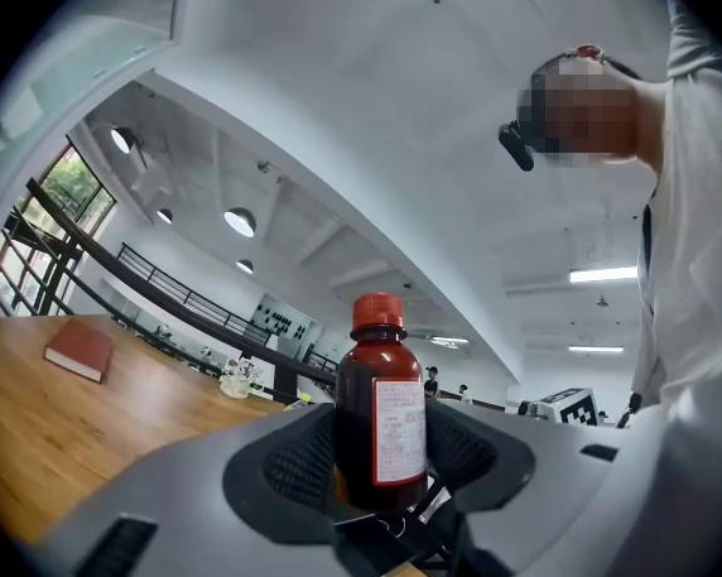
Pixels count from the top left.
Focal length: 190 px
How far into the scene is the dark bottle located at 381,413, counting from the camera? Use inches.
2.9 in.
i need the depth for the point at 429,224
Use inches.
76.8 in.
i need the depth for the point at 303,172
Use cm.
130.0 cm.
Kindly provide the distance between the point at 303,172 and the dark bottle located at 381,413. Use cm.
160.1 cm.
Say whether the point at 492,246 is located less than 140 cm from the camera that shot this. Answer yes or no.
No.
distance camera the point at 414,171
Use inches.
77.6 in.
